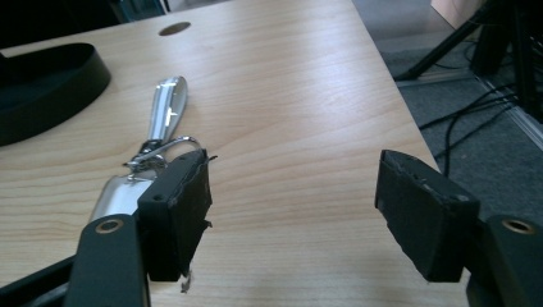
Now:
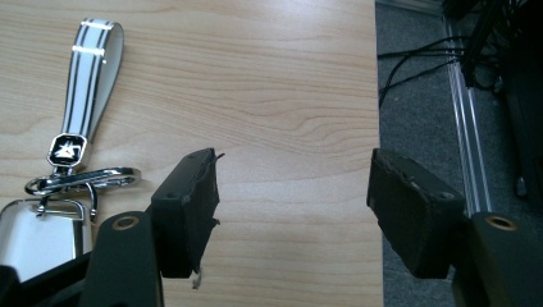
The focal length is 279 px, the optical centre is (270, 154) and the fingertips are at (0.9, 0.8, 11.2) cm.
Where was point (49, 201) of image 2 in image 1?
[137, 171]
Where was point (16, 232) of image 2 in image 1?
[114, 197]
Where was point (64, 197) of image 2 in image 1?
[147, 166]
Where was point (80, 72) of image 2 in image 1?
[160, 97]
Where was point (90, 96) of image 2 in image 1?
[166, 110]
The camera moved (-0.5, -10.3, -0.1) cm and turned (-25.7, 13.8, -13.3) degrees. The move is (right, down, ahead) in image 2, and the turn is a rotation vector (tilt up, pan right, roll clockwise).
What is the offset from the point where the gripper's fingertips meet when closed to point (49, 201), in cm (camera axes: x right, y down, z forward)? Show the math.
Match in image 1: (137, 171)
Lens distortion: small
Without the rotation = (137, 171) rotated by (25.7, -13.8, 13.3) degrees = (35, -21)
Disparity in y = -21 - 201 = -222 px
Pixels from centre = -21 - 154 = -175 px
Depth = (focal length · move down - pixels from centre · move ahead) / disparity = (279 · (-10.3) - (-175) · (-0.1)) / (-222) = (-2873.7 - 17.5) / (-222) = -2891.2 / (-222) = 13.0 cm
Right of the camera = (x - centre x) · depth / focal length = (49 - 270) · 13.0 / 279 = -10.3 cm
Down from the camera = (y - centre y) · depth / focal length = (201 - 154) · 13.0 / 279 = 2.2 cm
Offset = (right, down, depth) - fingertips = (-10.3, 2.2, 13.0) - (0.9, 0.8, 11.2) = (-11.2, 1.4, 1.8) cm
Between the fingers? no
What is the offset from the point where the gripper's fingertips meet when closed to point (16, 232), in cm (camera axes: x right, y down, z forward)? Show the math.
Match in image 1: (114, 197)
Lens distortion: small
Without the rotation = (114, 197) rotated by (25.7, -13.8, 13.3) degrees = (2, 7)
Disparity in y = 7 - 232 = -225 px
Pixels from centre = 7 - 154 = -147 px
Depth = (focal length · move down - pixels from centre · move ahead) / disparity = (279 · (-10.3) - (-147) · (-0.1)) / (-225) = (-2873.7 - 14.7) / (-225) = -2888.4 / (-225) = 12.8 cm
Right of the camera = (x - centre x) · depth / focal length = (16 - 270) · 12.8 / 279 = -11.7 cm
Down from the camera = (y - centre y) · depth / focal length = (232 - 154) · 12.8 / 279 = 3.6 cm
Offset = (right, down, depth) - fingertips = (-11.7, 3.6, 12.8) - (0.9, 0.8, 11.2) = (-12.6, 2.8, 1.6) cm
Between the fingers? no
